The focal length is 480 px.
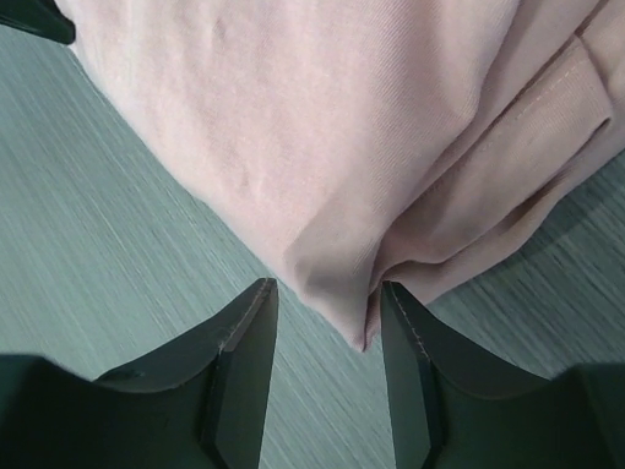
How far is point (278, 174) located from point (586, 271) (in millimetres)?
95

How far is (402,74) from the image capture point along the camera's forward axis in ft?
0.391

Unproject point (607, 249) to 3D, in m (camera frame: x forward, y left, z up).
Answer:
(0.133, -0.085, -0.004)

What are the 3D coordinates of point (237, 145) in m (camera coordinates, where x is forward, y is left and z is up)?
(0.150, 0.023, 0.028)

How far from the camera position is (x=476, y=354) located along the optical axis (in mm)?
87

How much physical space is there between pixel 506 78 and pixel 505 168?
0.93 inches

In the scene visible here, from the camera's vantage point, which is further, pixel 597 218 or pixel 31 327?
pixel 31 327

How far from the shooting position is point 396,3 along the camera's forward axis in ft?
0.391

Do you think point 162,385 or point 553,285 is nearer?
point 162,385

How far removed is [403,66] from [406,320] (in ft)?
0.205

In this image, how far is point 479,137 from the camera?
0.133 meters

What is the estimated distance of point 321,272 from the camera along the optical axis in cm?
13.7

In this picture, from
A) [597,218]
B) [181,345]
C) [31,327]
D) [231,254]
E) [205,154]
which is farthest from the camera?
[31,327]

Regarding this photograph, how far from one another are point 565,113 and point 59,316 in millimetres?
327

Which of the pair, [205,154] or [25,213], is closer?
[205,154]

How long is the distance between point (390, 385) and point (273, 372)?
0.104 metres

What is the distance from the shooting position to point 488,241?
14.1 cm

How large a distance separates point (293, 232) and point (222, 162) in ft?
0.113

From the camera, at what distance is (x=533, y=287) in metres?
0.147

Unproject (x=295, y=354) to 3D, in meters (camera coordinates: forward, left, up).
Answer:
(0.210, 0.007, -0.052)

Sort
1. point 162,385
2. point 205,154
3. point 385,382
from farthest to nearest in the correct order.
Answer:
point 385,382
point 205,154
point 162,385

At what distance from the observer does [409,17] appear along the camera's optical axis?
119mm

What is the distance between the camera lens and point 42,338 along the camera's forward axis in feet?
1.148
